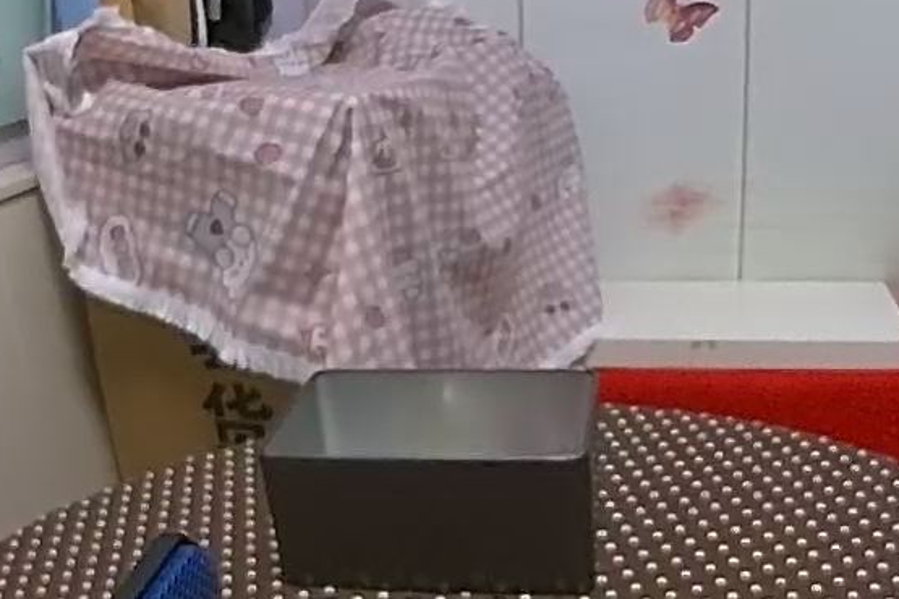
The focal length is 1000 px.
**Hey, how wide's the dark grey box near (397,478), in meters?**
Around 0.143 m.

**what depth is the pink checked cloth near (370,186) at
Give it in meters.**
Around 1.075 m.

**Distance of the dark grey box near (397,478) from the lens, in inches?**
Around 16.2 in.

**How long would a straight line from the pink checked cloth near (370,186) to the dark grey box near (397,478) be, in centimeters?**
Around 70.6 cm.

